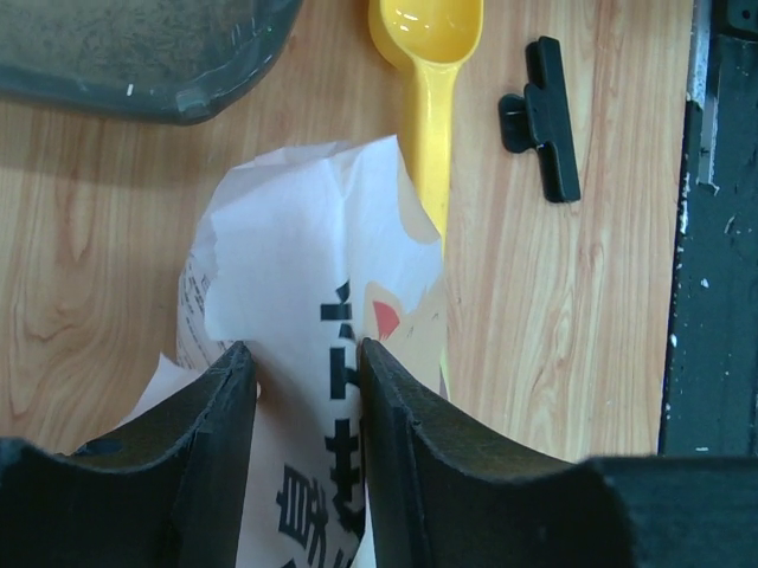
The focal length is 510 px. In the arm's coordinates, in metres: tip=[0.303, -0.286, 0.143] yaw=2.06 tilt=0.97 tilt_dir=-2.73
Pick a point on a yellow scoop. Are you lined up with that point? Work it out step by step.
Yellow scoop: pixel (426, 30)
Spot straight below the gripper: (307, 348)
Error right in the picture ≈ 0.072 m
Error up in the picture ≈ 0.160 m
Picture right, in the arm's axes = (cos(yaw), sin(yaw)) = (cos(2.06), sin(2.06)) = (-0.470, 0.883)
Picture up, in the arm's axes = (-sin(yaw), cos(yaw)) = (-0.883, -0.470)
Move = error right × picture right + error up × picture up = 0.072 × (-0.470, 0.883) + 0.160 × (-0.883, -0.470) = (-0.175, -0.012) m
Target = tip + move = (0.303, -0.286) + (-0.175, -0.012) = (0.128, -0.298) m
Length of the move = √((-0.175)² + (-0.012)²) = 0.175 m
Lined up (within 0.02 m)? 0.175 ≥ 0.02, so no
